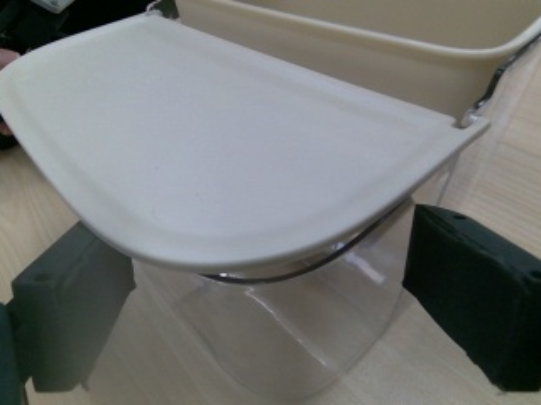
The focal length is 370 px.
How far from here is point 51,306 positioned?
0.06 m

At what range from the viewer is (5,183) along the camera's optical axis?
0.30m

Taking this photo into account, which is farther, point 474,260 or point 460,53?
point 460,53

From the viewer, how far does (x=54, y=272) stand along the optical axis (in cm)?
6.3

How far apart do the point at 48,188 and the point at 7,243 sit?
0.192 ft

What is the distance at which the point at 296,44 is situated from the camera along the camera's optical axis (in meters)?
0.12

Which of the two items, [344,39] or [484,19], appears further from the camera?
[484,19]

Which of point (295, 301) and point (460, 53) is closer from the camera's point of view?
point (460, 53)

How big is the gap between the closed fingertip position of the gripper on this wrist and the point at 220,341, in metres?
0.11

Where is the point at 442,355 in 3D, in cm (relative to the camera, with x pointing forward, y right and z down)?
(18.1, 8.0, 7.2)

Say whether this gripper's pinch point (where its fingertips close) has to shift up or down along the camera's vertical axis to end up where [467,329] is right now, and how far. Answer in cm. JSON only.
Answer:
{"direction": "down", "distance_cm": 2.1}

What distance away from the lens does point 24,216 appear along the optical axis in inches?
10.65

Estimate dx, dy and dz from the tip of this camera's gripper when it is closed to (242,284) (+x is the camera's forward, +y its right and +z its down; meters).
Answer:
(0.099, -0.015, 0.041)

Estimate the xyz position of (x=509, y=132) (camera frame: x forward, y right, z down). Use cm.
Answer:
(28.8, 17.7, -5.2)

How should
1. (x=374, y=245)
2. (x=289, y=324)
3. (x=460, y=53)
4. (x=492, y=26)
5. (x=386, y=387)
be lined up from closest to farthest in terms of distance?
1. (x=460, y=53)
2. (x=492, y=26)
3. (x=386, y=387)
4. (x=289, y=324)
5. (x=374, y=245)

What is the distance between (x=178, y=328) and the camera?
19.8 centimetres

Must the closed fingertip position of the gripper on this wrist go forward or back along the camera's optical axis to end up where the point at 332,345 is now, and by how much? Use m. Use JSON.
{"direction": "forward", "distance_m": 0.075}

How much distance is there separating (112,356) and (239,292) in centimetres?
7.6

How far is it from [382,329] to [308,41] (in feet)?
0.47

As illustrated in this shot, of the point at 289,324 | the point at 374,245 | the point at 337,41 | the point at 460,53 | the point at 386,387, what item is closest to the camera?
the point at 460,53

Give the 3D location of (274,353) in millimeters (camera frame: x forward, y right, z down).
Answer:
(186, 2, 76)

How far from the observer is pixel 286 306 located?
0.20 m

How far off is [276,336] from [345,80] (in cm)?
13.5

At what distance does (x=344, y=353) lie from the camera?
184 mm

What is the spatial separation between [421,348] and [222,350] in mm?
98

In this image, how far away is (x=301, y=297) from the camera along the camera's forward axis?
20.6cm

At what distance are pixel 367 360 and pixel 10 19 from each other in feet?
1.07
